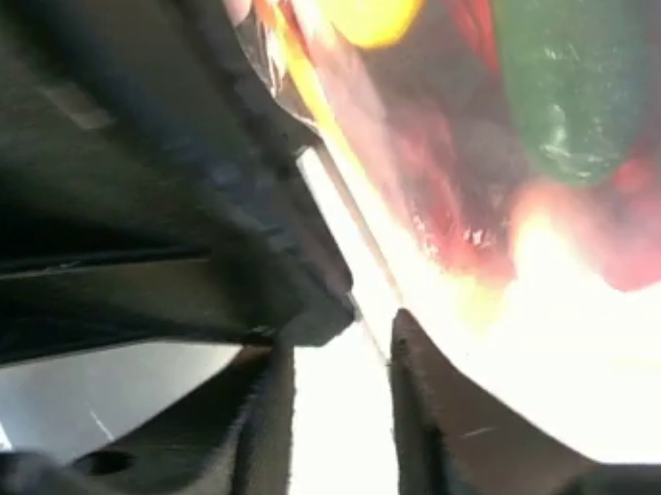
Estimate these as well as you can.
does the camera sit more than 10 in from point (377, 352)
Yes
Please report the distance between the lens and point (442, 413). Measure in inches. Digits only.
3.8
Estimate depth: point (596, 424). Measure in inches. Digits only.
13.4
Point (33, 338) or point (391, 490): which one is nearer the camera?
point (33, 338)
